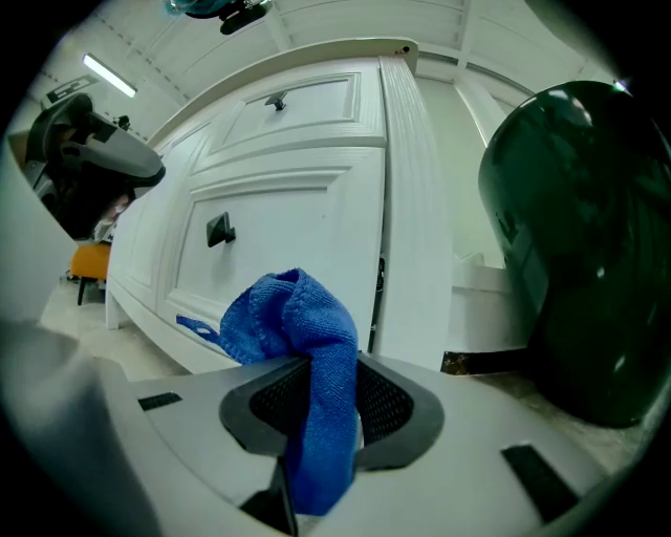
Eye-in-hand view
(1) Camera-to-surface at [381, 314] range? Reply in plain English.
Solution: Maybe 110 millimeters.
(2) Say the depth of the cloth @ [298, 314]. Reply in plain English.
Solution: Its depth is about 87 millimeters.
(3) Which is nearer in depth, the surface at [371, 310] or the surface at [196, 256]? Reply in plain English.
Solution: That's the surface at [371, 310].
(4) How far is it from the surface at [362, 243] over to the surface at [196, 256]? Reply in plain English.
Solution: roughly 194 millimeters
